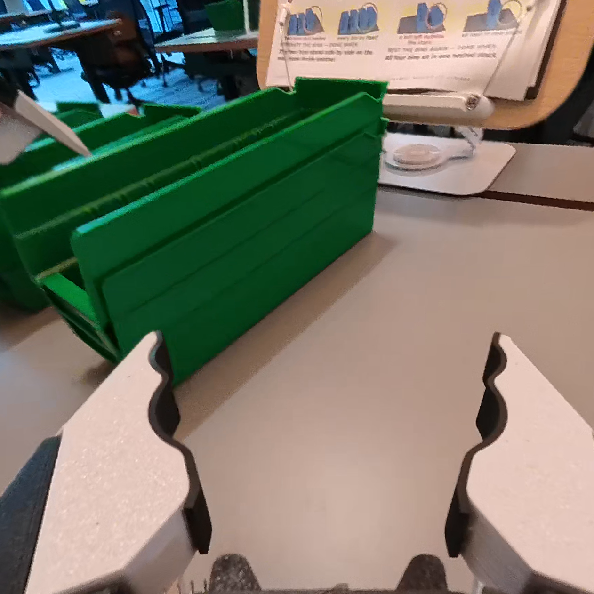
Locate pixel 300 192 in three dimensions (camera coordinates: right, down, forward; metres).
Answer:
(0.004, -0.075, 0.307)

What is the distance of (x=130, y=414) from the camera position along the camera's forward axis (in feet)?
0.289

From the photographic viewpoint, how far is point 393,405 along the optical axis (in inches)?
9.31

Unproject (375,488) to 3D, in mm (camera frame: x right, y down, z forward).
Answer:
(44, 108, 194)

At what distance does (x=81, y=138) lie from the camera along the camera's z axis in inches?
19.07

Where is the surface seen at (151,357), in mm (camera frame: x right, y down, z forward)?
(-41, 19, 110)

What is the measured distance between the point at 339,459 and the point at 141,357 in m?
0.147

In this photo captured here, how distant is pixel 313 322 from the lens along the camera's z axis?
317 mm

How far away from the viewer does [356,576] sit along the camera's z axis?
16.2 centimetres

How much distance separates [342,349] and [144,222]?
0.155 m

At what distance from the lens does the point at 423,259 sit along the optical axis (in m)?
0.363

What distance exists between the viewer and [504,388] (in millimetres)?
90

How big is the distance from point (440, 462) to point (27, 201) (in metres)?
0.301

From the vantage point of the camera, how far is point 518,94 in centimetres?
34.5

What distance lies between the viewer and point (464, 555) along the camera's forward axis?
0.210 feet

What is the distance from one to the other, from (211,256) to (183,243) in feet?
0.078
